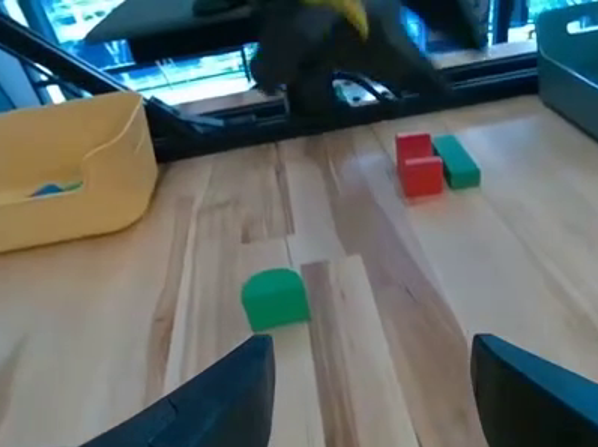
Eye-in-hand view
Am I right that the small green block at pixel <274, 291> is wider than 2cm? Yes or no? yes
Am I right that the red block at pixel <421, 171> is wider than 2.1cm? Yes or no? yes
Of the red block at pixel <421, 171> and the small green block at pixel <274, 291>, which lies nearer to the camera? small green block
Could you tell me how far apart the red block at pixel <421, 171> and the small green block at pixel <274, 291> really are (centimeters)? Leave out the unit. 17.1
